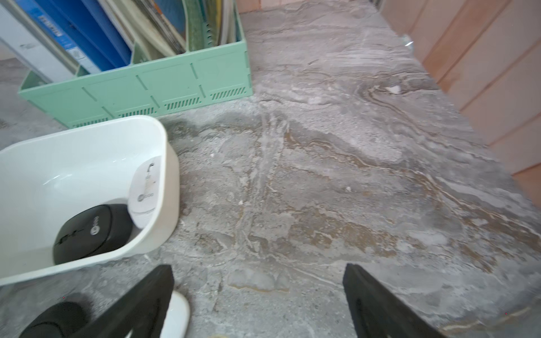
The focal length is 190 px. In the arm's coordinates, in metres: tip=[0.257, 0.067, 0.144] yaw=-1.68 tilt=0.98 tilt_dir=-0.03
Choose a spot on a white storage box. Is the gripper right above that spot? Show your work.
White storage box: at (68, 171)
Spot straight below the gripper: (275, 278)
Offset right in the image ≈ -0.320 m
Offset up in the image ≈ 0.134 m
Image right, in the arm's axes = (cos(yaw), sin(yaw)) = (cos(-1.68), sin(-1.68)) = (-0.109, -0.994)
Image up, in the arm's axes = (-sin(yaw), cos(yaw)) = (0.994, -0.109)
Move = offset right · image right + offset up · image up = -0.320 · (-0.109, -0.994) + 0.134 · (0.994, -0.109) = (0.168, 0.303) m
Target = tip + move = (0.257, 0.067) + (0.168, 0.303) = (0.425, 0.370) m
Distance to move = √(0.168² + 0.303²) = 0.346 m
Lined up (within 0.02 m)? 0.346 ≥ 0.02, so no
